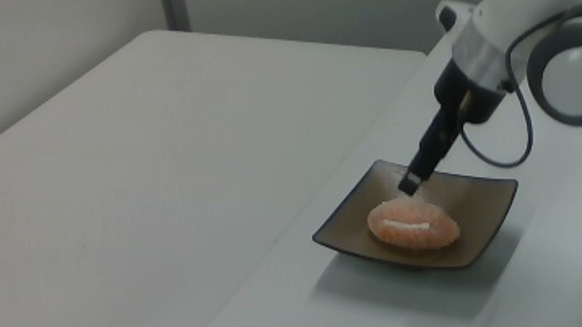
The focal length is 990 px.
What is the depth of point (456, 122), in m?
1.115
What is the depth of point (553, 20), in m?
1.021
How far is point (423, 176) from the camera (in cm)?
112.5
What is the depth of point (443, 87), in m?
1.108
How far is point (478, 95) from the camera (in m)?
1.088
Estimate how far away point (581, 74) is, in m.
0.934
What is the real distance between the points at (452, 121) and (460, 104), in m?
0.023
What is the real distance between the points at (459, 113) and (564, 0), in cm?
17.4
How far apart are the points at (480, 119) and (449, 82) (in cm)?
5.6
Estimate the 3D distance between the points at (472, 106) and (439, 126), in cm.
4.5
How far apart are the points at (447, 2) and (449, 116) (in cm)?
12.6
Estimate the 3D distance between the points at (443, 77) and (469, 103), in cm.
4.5
